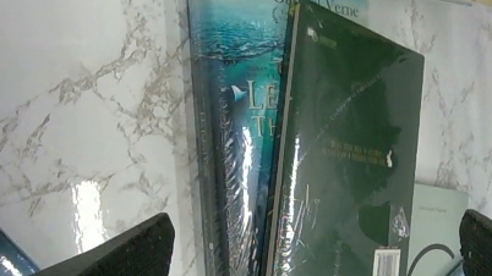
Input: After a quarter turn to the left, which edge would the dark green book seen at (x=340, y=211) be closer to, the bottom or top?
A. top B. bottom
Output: A
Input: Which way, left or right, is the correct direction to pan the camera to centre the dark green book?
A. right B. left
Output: A
